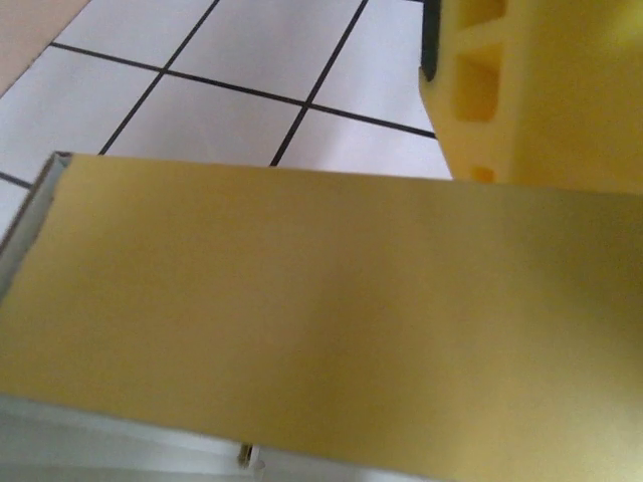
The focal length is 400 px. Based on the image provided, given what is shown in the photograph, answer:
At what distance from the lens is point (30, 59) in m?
0.27

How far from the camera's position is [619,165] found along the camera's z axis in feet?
0.18

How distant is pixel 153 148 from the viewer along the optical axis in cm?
22.2

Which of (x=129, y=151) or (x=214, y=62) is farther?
(x=214, y=62)

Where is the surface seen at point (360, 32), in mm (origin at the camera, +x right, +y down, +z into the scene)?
(25, -128, 240)

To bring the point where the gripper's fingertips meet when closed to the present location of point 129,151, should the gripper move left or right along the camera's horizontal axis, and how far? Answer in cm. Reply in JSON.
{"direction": "left", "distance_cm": 10.9}

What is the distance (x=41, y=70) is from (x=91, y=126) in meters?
0.07

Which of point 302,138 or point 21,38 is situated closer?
point 302,138

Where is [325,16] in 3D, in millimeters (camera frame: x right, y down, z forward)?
(3, -144, 250)

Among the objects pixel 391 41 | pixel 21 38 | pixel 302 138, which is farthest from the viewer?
pixel 21 38

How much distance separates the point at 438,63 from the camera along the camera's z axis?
0.06m

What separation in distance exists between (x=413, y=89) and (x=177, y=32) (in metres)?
0.16

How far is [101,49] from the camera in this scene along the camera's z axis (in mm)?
265

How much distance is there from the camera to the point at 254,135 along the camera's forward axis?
0.711ft

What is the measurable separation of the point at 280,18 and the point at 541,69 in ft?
0.81

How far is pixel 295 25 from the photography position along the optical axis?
250 millimetres

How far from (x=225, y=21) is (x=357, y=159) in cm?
14.4

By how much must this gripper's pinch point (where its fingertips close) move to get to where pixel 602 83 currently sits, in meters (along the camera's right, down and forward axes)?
(0.035, -0.055, -0.043)

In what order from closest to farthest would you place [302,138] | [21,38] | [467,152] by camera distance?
[467,152] → [302,138] → [21,38]

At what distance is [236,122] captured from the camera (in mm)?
223

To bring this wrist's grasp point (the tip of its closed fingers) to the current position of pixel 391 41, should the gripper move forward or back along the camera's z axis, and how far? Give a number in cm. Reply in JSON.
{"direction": "forward", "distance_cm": 14.0}

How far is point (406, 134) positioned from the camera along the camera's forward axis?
20.4cm

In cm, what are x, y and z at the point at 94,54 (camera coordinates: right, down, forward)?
(-15.1, -12.7, 26.4)

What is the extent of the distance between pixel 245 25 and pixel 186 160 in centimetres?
10.8

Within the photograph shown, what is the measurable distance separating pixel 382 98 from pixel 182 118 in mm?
114

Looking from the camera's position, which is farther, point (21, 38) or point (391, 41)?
point (21, 38)

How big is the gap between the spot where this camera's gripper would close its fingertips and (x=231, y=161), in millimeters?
149
